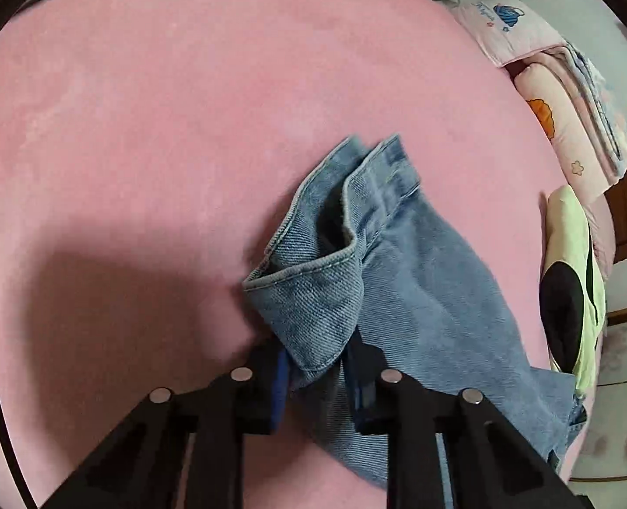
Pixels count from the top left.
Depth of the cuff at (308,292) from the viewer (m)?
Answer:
About 0.084 meters.
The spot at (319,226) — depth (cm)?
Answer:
About 10.8 centimeters.
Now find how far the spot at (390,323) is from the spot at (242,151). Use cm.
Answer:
About 10.2 centimeters.
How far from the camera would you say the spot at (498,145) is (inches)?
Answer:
About 10.9 inches.
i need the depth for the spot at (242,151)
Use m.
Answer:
About 0.116 meters.
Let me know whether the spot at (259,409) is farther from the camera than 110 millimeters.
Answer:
No.
